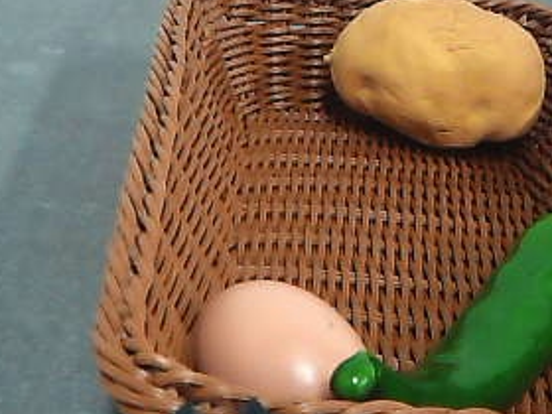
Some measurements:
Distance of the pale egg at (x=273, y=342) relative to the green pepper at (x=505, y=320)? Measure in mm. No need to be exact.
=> 78 mm.
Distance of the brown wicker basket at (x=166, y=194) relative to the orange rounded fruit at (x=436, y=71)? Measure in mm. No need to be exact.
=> 156 mm.
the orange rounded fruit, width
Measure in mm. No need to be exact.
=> 64 mm.
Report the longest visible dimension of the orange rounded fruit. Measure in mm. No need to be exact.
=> 93 mm.
